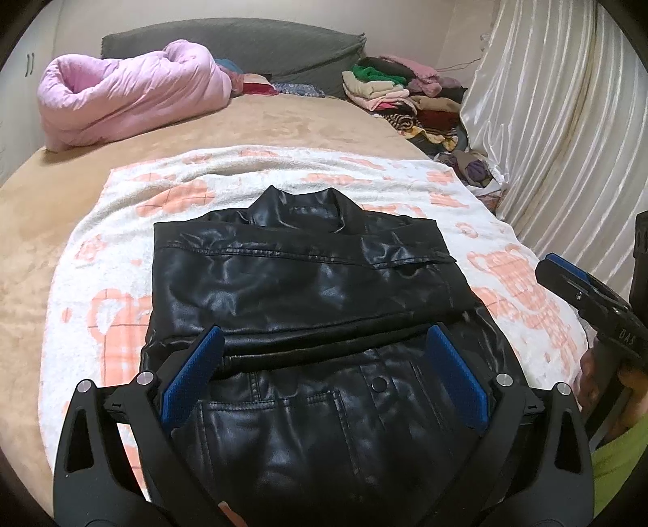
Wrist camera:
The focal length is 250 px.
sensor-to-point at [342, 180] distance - 0.524 m
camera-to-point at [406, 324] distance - 0.270 m
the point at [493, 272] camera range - 0.422 m
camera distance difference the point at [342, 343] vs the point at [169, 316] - 0.044 m
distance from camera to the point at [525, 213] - 1.279 m
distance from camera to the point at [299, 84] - 1.556 m
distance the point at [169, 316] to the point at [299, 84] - 1.932 m
